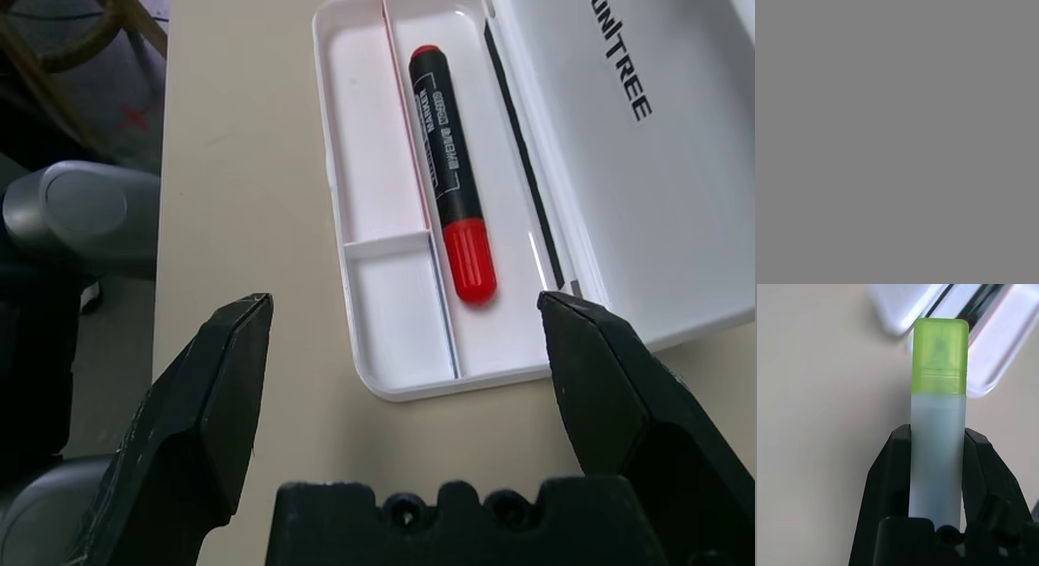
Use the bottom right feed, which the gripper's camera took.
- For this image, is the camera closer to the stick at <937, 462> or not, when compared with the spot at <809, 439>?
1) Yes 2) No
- 1
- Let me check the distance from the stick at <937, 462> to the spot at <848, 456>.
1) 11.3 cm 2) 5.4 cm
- 1
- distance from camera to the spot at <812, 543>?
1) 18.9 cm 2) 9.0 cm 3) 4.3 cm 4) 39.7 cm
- 1
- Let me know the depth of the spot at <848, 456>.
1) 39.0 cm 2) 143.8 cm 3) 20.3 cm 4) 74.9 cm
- 3
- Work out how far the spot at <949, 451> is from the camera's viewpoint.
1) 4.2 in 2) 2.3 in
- 1
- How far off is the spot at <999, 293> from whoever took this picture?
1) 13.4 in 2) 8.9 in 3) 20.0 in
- 2
